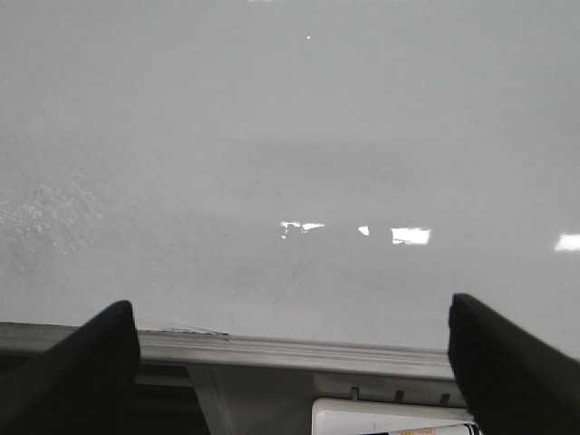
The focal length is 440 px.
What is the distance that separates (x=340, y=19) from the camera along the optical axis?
11.52 inches

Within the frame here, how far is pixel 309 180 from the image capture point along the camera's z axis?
0.301m

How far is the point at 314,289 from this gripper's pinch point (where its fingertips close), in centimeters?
18.8

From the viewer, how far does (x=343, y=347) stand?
11.89 inches

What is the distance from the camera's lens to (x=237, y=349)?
12.08 inches

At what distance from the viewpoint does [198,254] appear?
311mm

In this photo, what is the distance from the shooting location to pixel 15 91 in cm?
31.9

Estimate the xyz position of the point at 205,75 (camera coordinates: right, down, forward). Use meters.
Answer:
(-0.061, -0.090, 0.305)

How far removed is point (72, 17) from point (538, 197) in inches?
13.21

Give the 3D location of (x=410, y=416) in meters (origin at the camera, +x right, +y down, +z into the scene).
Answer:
(0.108, 0.192, 0.412)

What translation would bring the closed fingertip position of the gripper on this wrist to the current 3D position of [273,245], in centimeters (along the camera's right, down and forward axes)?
(-1.5, -0.6, 18.7)

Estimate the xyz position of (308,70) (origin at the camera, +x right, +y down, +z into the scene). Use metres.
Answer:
(0.010, -0.092, 0.297)

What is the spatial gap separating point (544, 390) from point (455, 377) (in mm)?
37

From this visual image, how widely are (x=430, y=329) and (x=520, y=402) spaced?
8.91 inches

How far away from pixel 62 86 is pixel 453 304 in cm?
31.0

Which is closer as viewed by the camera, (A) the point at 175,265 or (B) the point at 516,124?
(B) the point at 516,124

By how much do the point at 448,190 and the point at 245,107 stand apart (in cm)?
14.6

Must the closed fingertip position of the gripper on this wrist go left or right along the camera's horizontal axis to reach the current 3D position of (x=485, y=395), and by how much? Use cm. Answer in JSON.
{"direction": "right", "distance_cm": 3.9}

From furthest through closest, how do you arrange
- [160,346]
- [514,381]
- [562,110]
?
[160,346] → [562,110] → [514,381]

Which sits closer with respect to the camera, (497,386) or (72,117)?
(497,386)

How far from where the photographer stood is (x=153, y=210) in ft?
1.027

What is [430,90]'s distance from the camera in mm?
289

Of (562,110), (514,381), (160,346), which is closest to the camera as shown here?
(514,381)

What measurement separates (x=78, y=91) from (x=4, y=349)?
0.636 feet

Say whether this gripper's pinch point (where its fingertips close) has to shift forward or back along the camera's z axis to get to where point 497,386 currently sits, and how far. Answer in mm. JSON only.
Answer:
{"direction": "back", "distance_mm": 29}

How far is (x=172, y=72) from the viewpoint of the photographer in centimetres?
30.7

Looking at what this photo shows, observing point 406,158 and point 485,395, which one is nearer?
point 485,395
